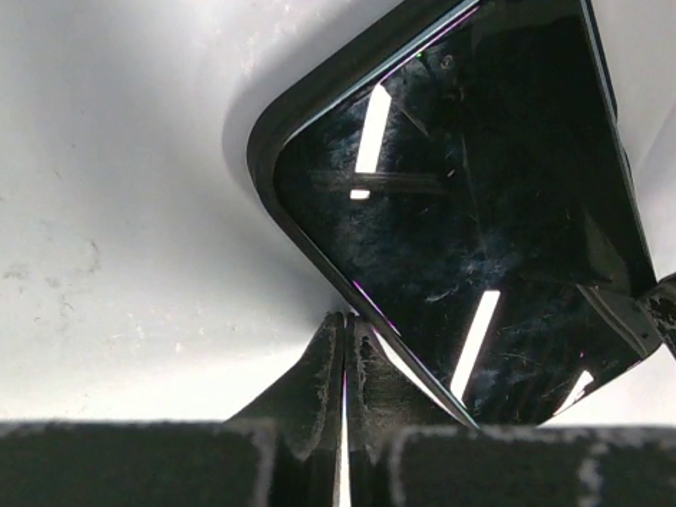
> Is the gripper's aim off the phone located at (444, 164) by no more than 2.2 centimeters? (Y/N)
N
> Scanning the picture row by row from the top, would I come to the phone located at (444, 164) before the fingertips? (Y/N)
Y
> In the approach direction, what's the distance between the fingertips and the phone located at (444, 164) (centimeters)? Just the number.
0.8
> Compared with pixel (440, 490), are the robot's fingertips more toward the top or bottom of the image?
top
